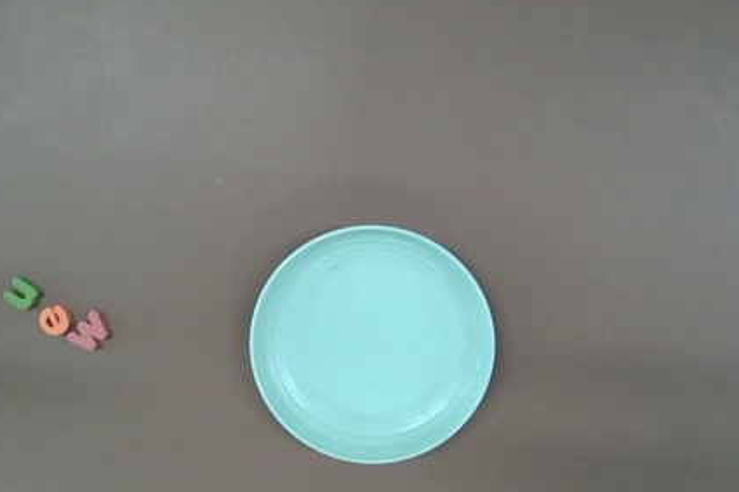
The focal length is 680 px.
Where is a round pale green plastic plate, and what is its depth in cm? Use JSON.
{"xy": [371, 334], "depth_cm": 56.5}
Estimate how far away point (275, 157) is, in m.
0.545
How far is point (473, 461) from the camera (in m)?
0.583
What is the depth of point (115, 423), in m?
0.597
